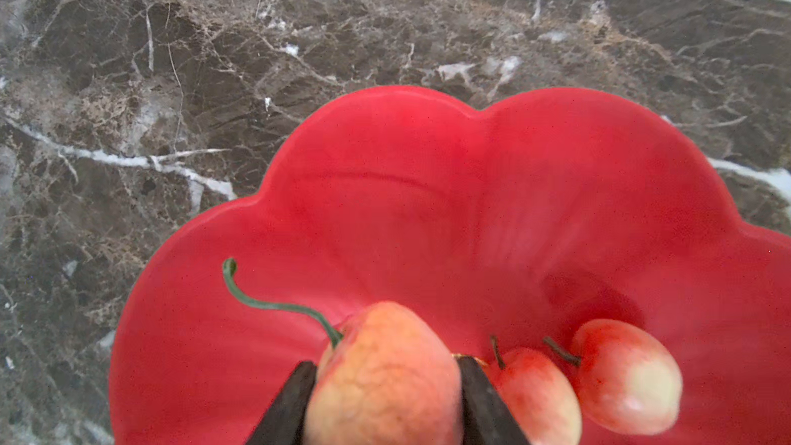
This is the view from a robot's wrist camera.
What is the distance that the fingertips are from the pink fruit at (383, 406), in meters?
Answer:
About 0.028 m straight-line.
